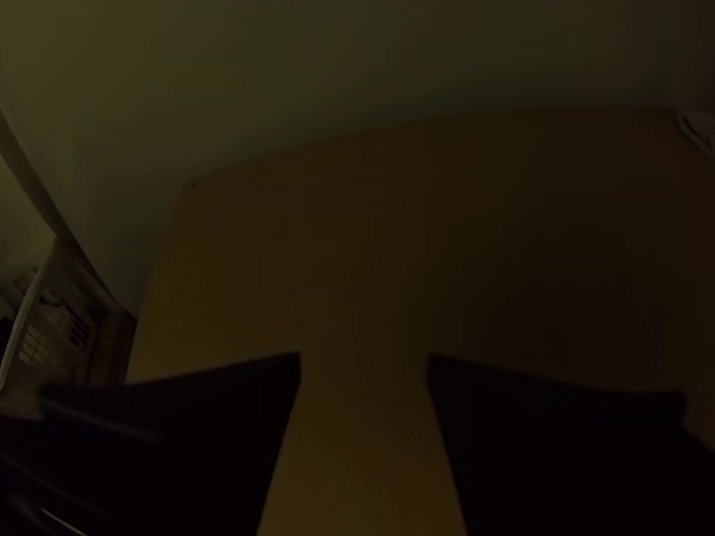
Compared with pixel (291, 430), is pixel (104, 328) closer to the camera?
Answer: No
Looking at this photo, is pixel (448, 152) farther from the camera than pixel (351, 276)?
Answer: Yes
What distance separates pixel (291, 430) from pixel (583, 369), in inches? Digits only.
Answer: 9.3
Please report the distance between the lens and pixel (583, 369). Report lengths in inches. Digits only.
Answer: 8.8
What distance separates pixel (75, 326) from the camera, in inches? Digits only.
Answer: 25.5
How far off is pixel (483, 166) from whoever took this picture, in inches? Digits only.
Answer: 16.9
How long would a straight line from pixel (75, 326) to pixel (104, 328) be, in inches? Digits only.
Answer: 4.2
